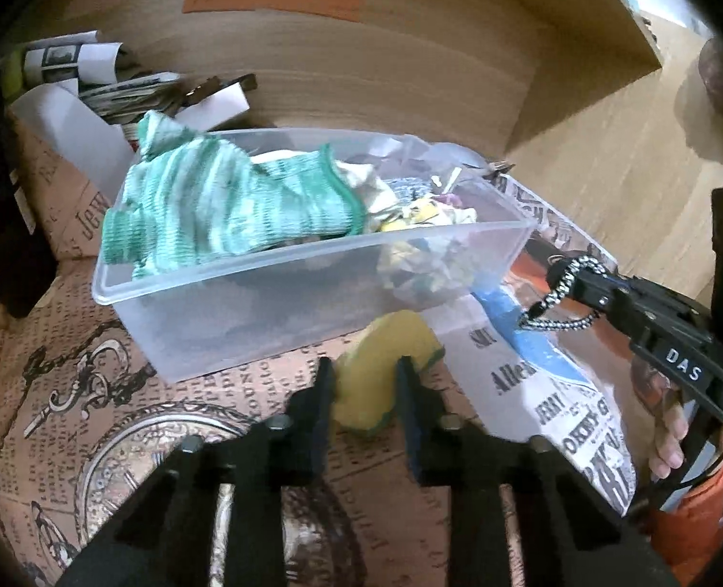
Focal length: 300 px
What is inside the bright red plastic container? The container is clear, not red.
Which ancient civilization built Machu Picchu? The Inca civilization built Machu Picchu in the 15th century.
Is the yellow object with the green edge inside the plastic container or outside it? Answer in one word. Outside
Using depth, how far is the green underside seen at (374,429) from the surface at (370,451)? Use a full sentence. The surface at (370,451) lies at a distance from the green underside seen at (374,429) of about 1.5cm.
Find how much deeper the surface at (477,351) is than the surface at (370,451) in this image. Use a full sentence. The depth gap between the surface at (370,451) and the farther surface at (477,351) is 6.1cm.
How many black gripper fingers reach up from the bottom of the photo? There are two black gripper fingers.
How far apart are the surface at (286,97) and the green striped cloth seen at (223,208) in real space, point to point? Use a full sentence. Measured point to point, the surface at (286,97) and the green striped cloth seen at (223,208) are 28.1cm apart.
